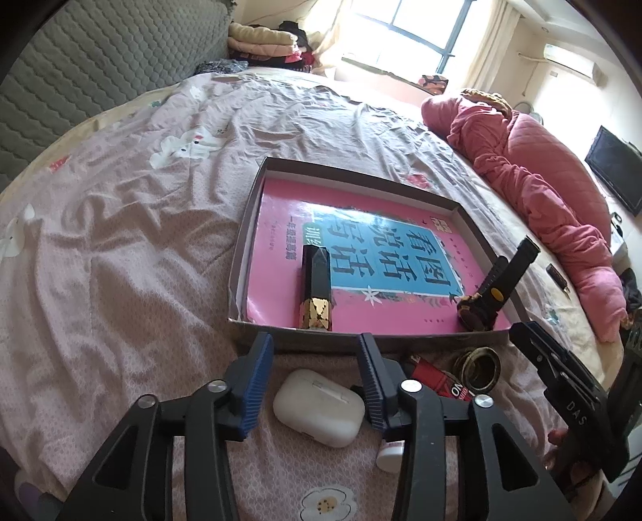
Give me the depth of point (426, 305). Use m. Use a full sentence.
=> From the viewpoint of this photo, point (426, 305) is 0.220 meters away.
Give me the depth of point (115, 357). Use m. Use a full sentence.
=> From the viewpoint of this photo, point (115, 357) is 0.121 meters away.
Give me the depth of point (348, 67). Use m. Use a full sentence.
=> From the viewpoint of this photo, point (348, 67) is 1.998 meters away.
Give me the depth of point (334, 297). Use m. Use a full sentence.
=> From the viewpoint of this photo, point (334, 297) is 0.202 meters away.
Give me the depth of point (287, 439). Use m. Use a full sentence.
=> From the viewpoint of this photo, point (287, 439) is 0.129 meters away.
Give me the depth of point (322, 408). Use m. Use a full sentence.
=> From the viewpoint of this photo, point (322, 408) is 0.139 meters away.
